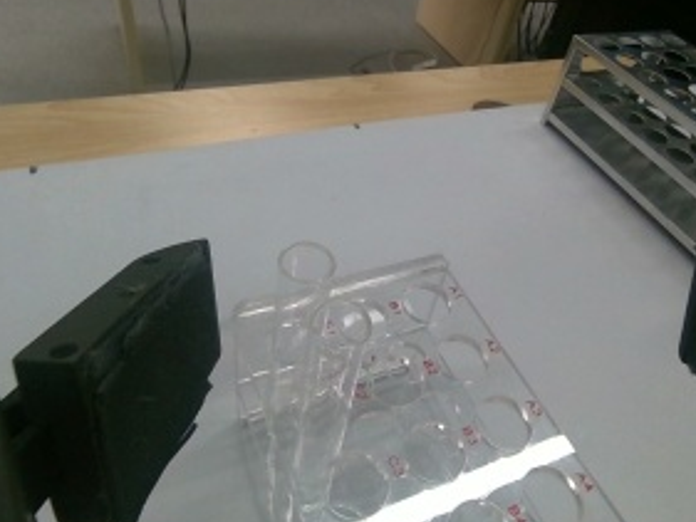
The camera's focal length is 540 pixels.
distance camera to the surface at (610, 221) = 34.0 cm
the surface at (256, 431) distance from lens = 21.5 cm
the surface at (375, 35) to the surface at (677, 223) depth separation = 177.8 cm
dist the surface at (256, 431) to the surface at (677, 223) = 28.1 cm
closer: the surface at (159, 268) or the surface at (513, 491) = the surface at (159, 268)
